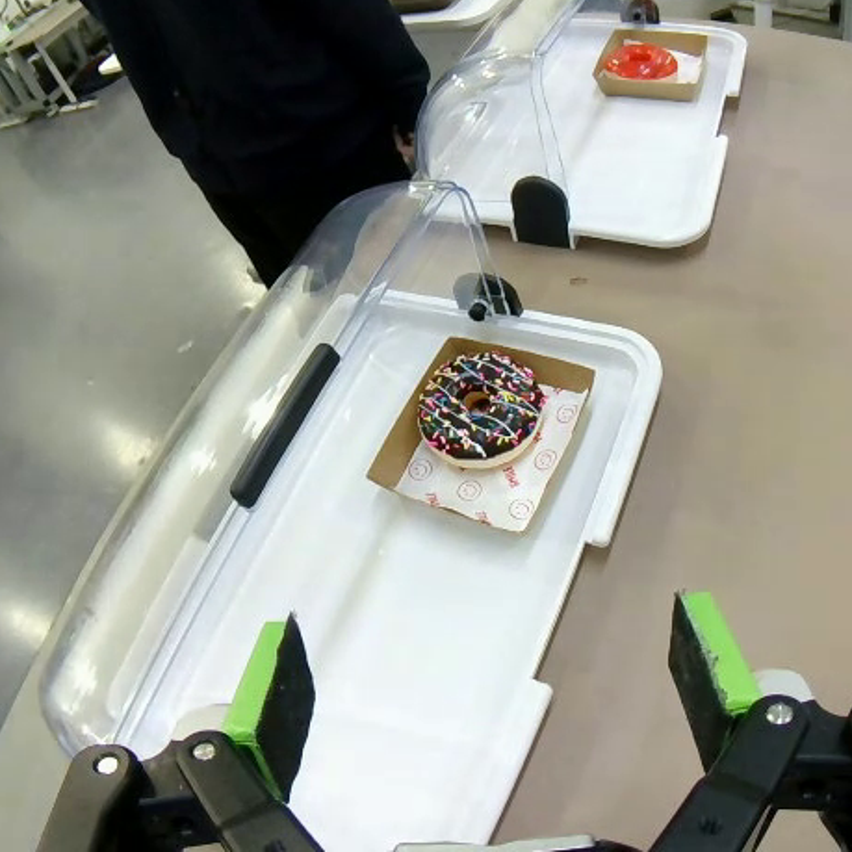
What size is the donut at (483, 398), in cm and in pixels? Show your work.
Physical size ≈ 9.1 cm
Edges: (453, 463), (506, 357)
Apparent size = √((506 - 453)² + (463 - 357)²) = 119 px
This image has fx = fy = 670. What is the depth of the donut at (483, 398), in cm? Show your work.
Distance = focal length × physical size / apparent size = 670 × 9.1 / 119 = 51.2 cm
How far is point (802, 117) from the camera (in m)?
0.674
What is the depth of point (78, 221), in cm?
263.6
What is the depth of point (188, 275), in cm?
218.1
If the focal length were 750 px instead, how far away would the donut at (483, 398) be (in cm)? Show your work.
Distance = focal length × physical size / apparent size = 750 × 9.1 / 119 = 57.4 cm
